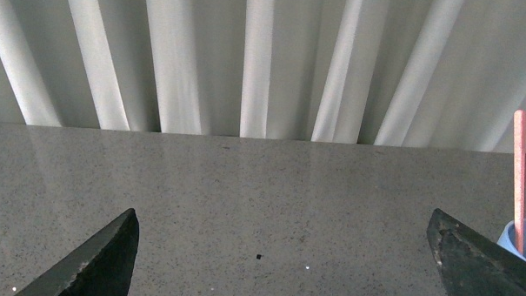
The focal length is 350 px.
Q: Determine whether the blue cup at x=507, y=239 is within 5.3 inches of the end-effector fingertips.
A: no
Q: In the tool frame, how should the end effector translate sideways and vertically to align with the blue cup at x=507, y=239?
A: right by 9.3 inches, down by 6.5 inches
